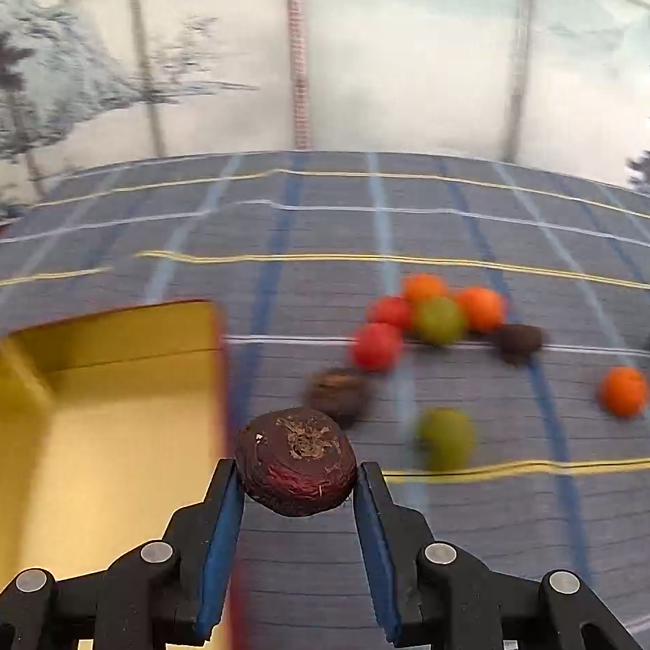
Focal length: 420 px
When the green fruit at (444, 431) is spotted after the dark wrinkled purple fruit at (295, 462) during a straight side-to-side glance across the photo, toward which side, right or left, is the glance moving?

Right.

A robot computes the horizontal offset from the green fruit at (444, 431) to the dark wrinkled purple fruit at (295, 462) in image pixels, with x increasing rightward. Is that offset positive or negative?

Negative.

